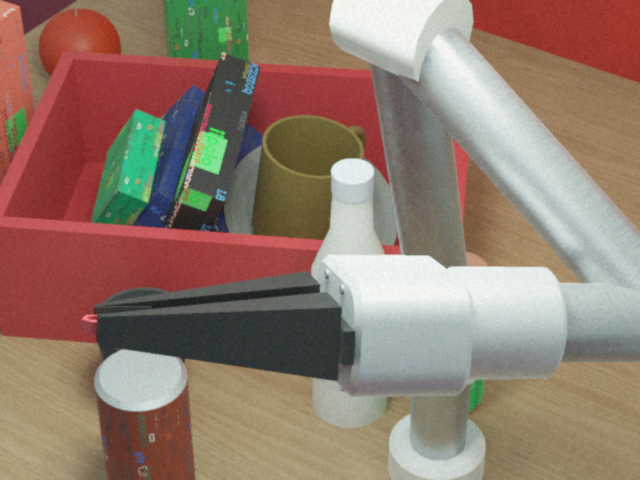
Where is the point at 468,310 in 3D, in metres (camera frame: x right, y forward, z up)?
(0.074, 0.768, -0.035)

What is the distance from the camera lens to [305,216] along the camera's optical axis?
4.150 feet

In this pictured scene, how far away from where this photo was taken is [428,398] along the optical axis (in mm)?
1110

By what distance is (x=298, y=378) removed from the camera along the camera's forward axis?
126.5 centimetres

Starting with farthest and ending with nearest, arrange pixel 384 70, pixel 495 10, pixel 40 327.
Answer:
pixel 495 10, pixel 40 327, pixel 384 70

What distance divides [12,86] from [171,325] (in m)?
0.726

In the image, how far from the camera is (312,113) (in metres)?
1.424

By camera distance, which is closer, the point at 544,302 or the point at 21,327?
the point at 544,302

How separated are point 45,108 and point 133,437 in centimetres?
38.5

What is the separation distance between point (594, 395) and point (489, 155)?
45.4 cm

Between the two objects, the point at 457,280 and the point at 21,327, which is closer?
the point at 457,280

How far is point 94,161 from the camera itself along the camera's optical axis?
149.1cm

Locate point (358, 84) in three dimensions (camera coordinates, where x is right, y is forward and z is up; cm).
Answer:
(3.5, 139.8, 14.1)

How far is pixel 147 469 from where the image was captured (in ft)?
3.643

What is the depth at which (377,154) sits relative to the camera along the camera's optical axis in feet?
4.740

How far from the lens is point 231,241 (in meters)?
1.213

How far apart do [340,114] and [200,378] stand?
0.301 m
